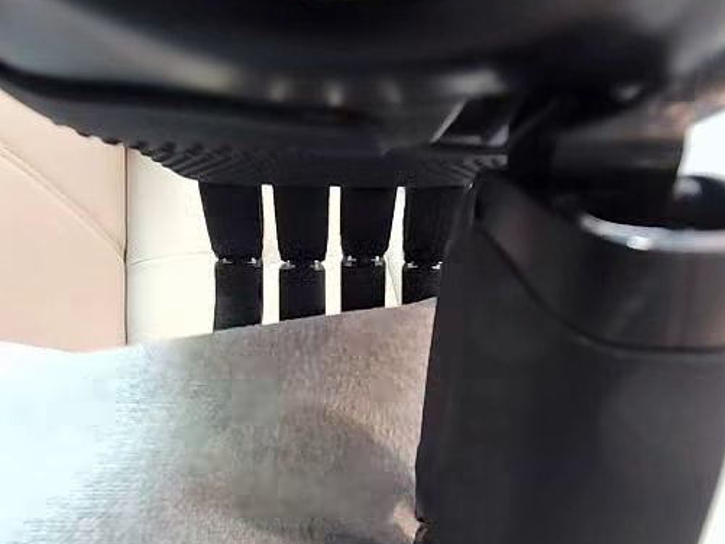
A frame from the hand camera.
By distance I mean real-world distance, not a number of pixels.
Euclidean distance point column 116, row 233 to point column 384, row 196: 20.9 inches
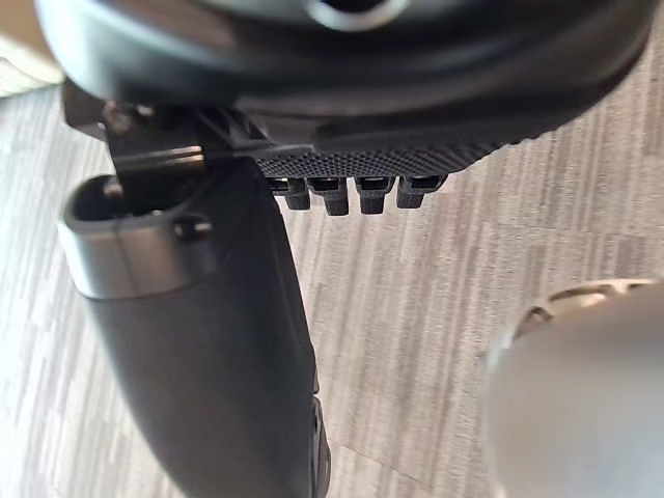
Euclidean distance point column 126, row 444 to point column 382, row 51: 47.7 inches
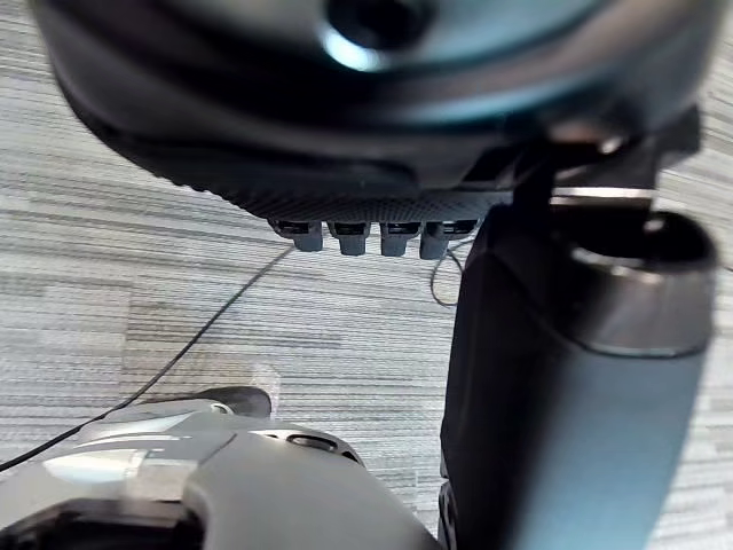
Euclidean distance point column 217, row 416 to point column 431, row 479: 17.9 inches
